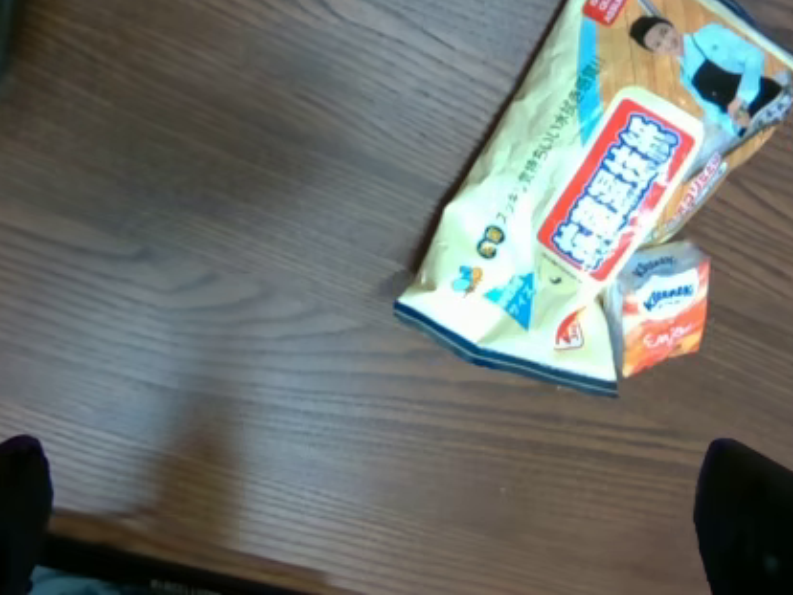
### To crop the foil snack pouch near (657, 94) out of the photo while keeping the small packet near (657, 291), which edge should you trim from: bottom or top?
top

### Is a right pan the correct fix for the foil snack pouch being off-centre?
yes

